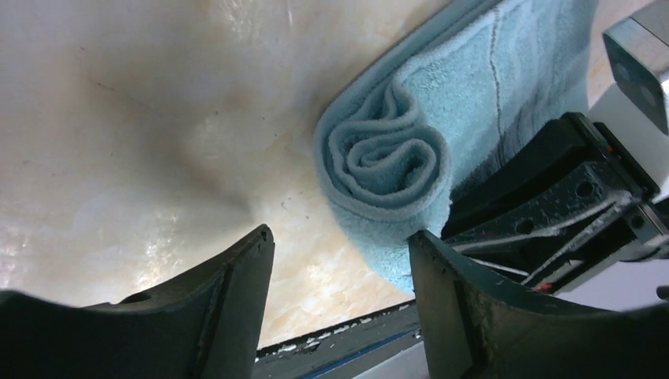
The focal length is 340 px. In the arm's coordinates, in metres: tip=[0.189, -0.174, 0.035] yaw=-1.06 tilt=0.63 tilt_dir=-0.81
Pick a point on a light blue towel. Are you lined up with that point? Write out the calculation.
Light blue towel: pixel (449, 104)
Going straight down, the gripper lands at: (340, 233)
Error right in the image ≈ 0.076 m
Error up in the image ≈ 0.033 m
Image right, in the arm's axes = (cos(yaw), sin(yaw)) = (cos(-1.06), sin(-1.06)) = (0.489, -0.872)
Image up, in the arm's axes = (-sin(yaw), cos(yaw)) = (0.872, 0.489)
Move = error right × image right + error up × image up = 0.076 × (0.489, -0.872) + 0.033 × (0.872, 0.489) = (0.066, -0.050) m
Target = tip + move = (0.189, -0.174) + (0.066, -0.050) = (0.255, -0.224) m
Distance to move = √(0.066² + (-0.050)²) = 0.083 m
Lined up (within 0.02 m)? 0.083 ≥ 0.02, so no
